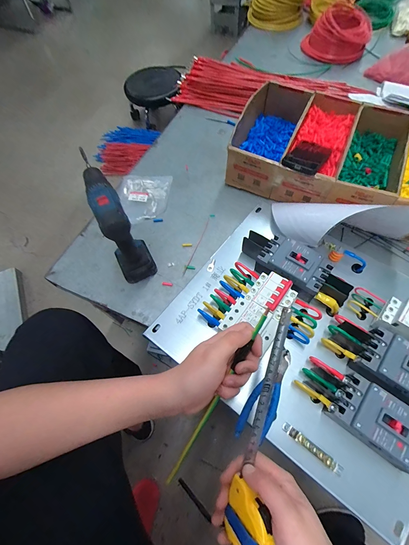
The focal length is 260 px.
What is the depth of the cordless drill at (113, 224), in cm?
50.6
